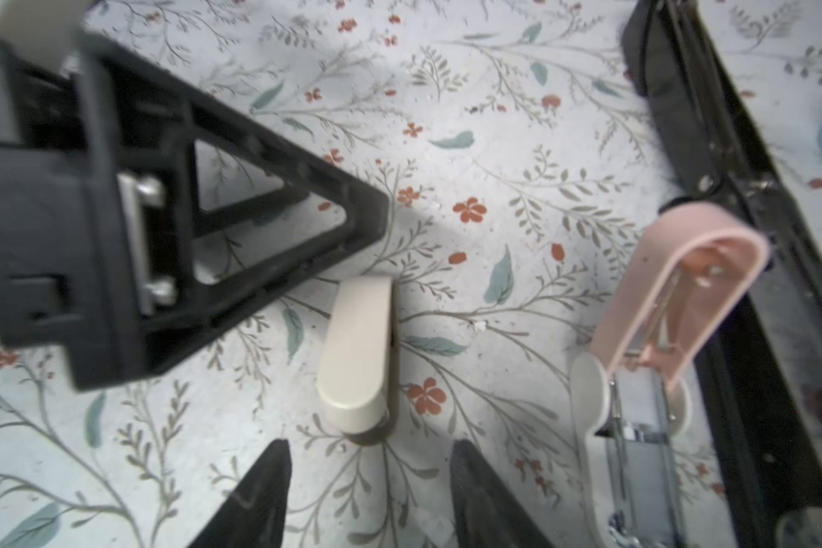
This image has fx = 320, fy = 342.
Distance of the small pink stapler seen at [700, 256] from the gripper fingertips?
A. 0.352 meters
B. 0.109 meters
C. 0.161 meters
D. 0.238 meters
B
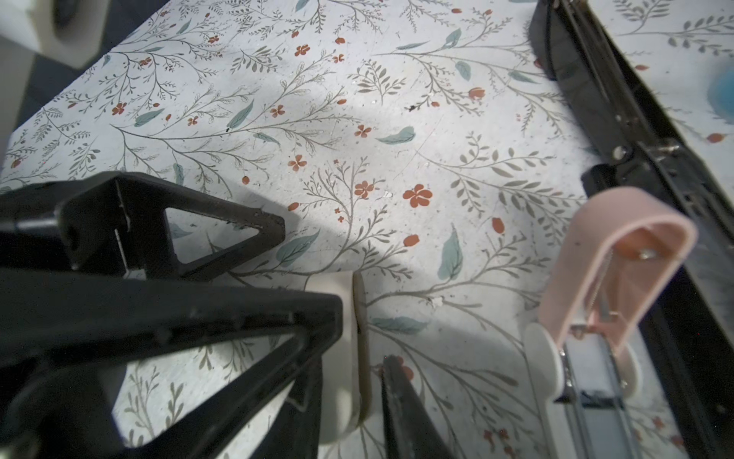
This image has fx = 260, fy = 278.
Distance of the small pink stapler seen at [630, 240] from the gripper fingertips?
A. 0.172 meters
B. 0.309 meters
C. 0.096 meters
C
